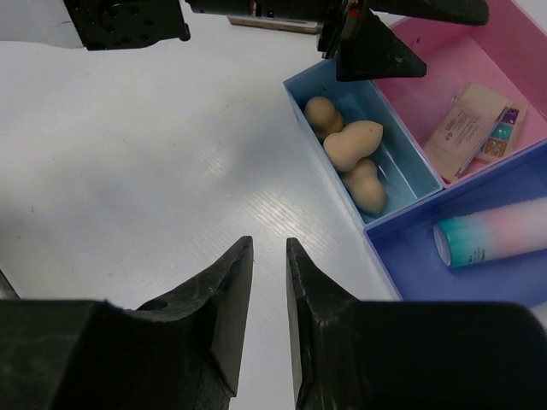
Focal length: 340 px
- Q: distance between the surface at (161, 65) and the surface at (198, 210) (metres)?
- 0.228 metres
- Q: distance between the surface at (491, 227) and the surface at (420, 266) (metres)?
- 0.075 metres
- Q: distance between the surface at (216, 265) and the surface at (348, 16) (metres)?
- 0.200 metres
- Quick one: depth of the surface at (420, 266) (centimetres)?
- 33.0 centimetres
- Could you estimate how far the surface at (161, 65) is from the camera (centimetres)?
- 47.4 centimetres
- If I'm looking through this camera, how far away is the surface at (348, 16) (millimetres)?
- 227 millimetres
